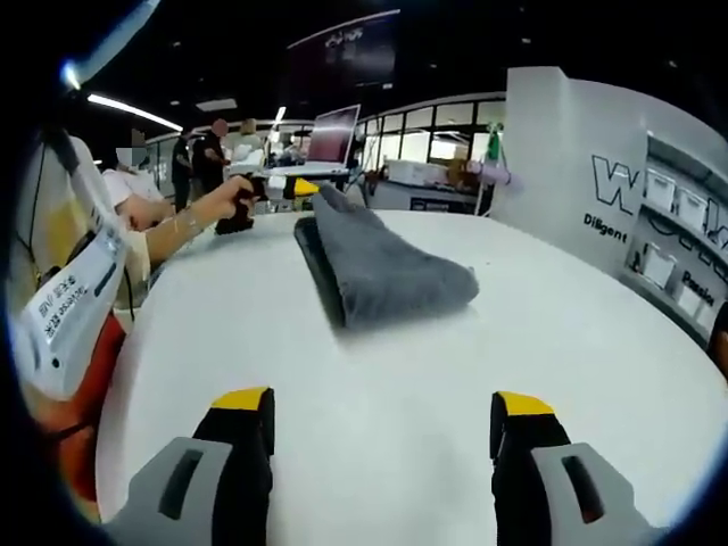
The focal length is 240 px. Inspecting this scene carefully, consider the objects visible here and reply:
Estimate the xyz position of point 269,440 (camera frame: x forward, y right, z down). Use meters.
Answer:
(0.078, -0.046, 0.066)

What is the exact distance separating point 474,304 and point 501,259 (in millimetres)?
253

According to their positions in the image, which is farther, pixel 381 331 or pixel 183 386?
pixel 381 331

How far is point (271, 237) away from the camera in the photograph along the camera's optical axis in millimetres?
468

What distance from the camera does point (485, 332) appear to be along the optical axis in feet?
0.830

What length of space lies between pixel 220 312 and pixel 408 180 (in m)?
2.311

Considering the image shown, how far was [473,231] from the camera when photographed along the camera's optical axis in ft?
2.372

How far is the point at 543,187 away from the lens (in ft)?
6.491

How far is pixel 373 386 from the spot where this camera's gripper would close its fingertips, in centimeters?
5.9

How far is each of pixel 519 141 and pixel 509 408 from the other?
296.1 cm

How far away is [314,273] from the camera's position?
0.339 meters

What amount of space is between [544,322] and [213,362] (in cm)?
39.8

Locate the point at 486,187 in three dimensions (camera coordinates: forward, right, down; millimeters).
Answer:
(2231, 1155, -1030)

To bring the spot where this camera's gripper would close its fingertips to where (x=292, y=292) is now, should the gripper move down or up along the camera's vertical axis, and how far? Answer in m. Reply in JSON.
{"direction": "up", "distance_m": 0.044}

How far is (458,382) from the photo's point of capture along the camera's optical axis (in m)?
0.187

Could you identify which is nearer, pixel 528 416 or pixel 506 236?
pixel 528 416

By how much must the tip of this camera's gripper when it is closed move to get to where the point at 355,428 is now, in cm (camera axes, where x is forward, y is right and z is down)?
(1.5, -2.6, 4.3)

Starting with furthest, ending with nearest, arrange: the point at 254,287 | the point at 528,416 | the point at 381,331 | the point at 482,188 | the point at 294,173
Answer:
the point at 482,188 → the point at 294,173 → the point at 254,287 → the point at 381,331 → the point at 528,416

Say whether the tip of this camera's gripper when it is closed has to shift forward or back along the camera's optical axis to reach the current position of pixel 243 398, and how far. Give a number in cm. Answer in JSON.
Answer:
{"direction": "back", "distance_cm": 4.1}

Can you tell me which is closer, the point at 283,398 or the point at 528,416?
the point at 528,416

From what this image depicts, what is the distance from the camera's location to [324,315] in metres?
0.255

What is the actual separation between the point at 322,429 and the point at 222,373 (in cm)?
9.8

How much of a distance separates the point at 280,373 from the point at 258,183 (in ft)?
1.164

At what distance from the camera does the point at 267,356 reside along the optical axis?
0.623 feet

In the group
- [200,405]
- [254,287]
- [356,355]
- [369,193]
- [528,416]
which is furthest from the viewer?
[369,193]

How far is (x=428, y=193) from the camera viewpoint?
7.420 ft

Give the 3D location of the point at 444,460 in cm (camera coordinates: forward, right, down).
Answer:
(12.3, 4.4, 11.6)
